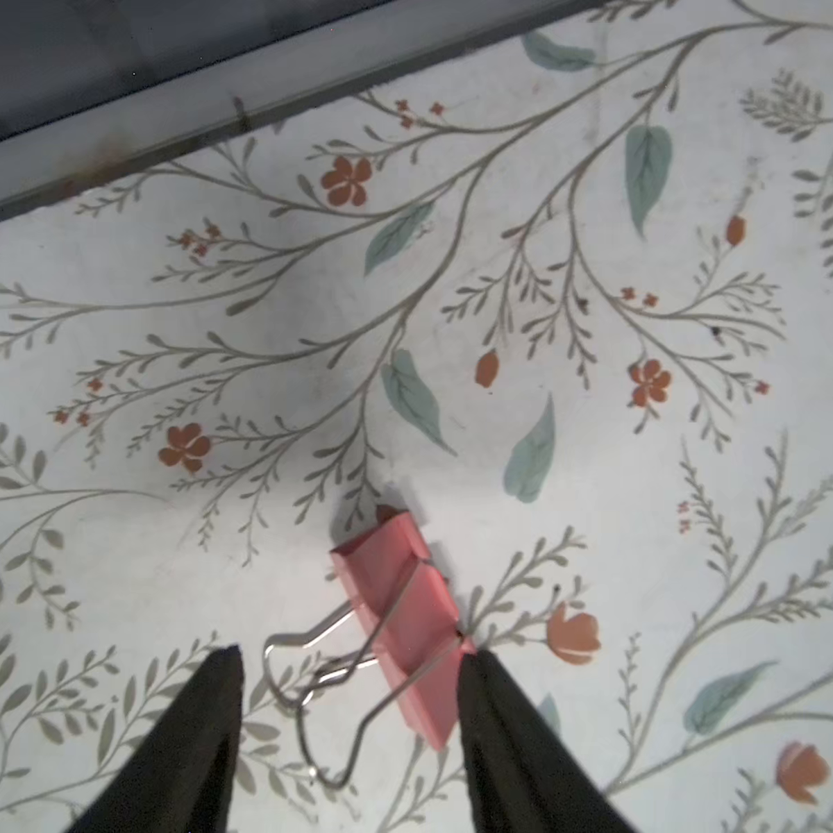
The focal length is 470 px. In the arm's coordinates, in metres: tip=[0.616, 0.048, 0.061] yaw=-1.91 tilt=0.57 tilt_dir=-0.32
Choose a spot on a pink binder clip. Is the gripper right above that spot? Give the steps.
Pink binder clip: pixel (400, 600)
Spot straight below the gripper: (359, 614)
Error right in the image ≈ 0.011 m
Error up in the image ≈ 0.004 m
Image right, in the arm's axes = (cos(yaw), sin(yaw)) = (cos(-1.91), sin(-1.91)) = (-0.333, -0.943)
Image up, in the arm's axes = (-sin(yaw), cos(yaw)) = (0.943, -0.333)
Move = error right × image right + error up × image up = 0.011 × (-0.333, -0.943) + 0.004 × (0.943, -0.333) = (0.000, -0.012) m
New position = tip + move = (0.616, 0.048) + (0.000, -0.012) = (0.616, 0.036) m
Distance to move = √(0.000² + (-0.012)²) = 0.012 m
Lined up (within 0.02 m)? 0.012 < 0.02, so yes
